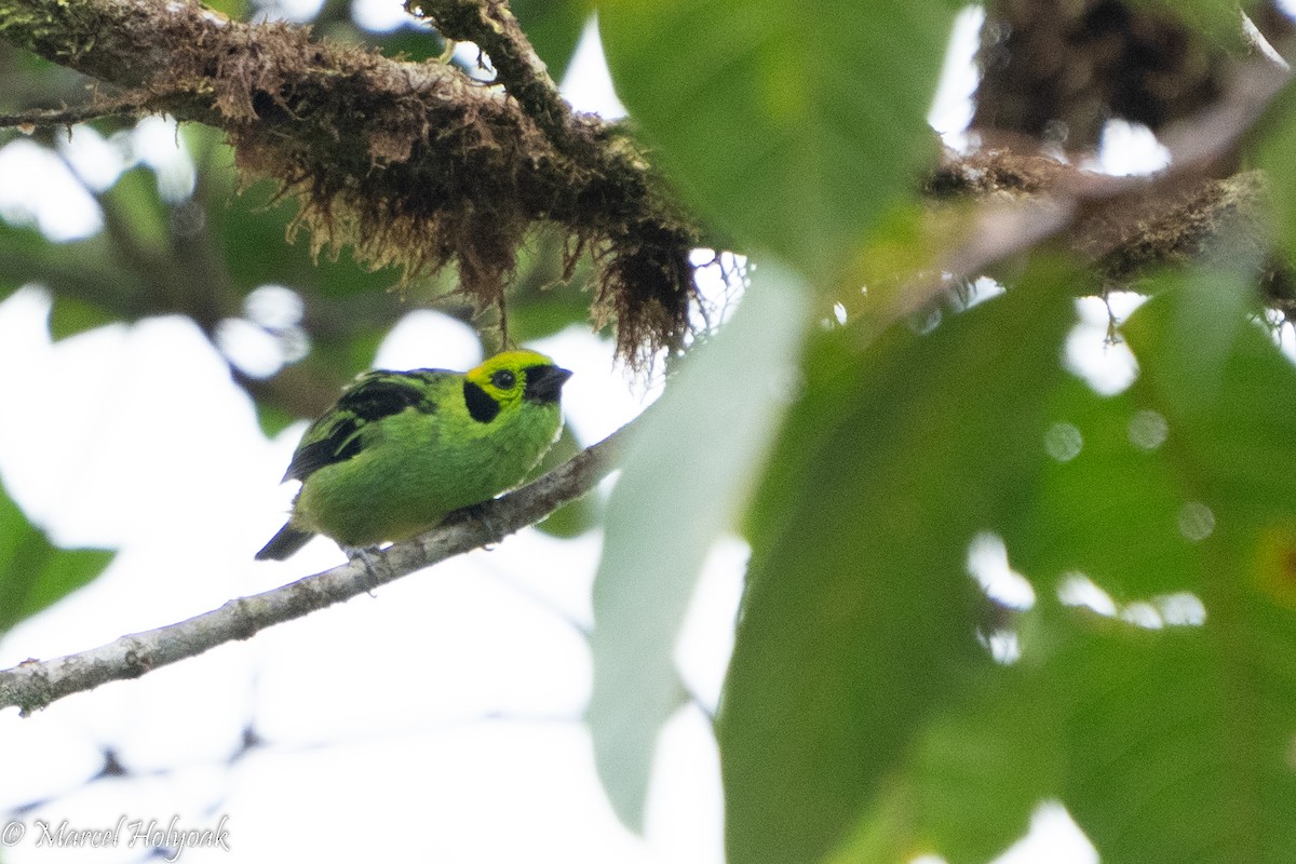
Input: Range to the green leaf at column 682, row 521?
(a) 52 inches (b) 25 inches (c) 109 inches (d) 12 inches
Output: b
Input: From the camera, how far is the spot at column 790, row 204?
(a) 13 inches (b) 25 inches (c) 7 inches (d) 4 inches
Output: b
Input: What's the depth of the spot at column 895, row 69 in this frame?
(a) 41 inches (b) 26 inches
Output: b
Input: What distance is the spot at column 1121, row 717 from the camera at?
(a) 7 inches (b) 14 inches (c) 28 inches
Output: c
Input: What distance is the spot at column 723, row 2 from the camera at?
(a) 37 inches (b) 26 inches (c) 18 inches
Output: b
